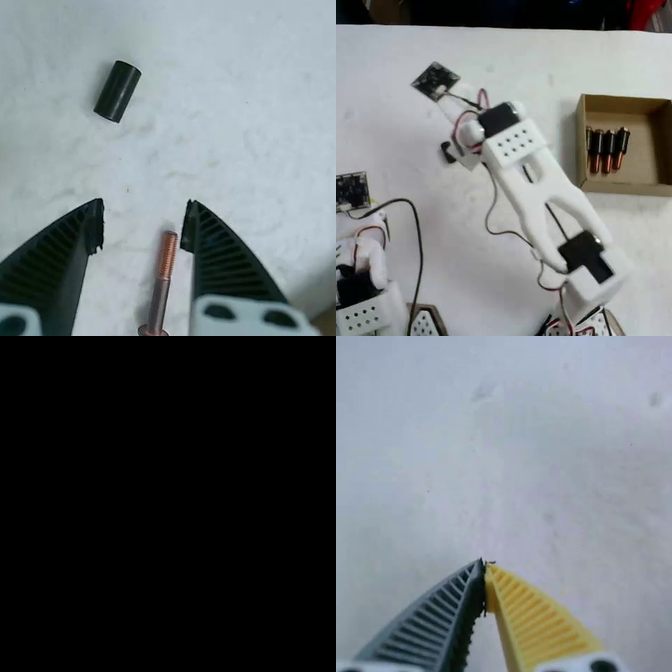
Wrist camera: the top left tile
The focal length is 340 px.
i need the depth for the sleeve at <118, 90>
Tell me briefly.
It's about 7.9 inches away.
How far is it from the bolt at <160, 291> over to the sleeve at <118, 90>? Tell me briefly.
Best guess: 5.1 inches.
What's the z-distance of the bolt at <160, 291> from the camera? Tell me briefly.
Maybe 8.6 inches.
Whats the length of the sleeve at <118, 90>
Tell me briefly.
Maybe 1.4 inches.
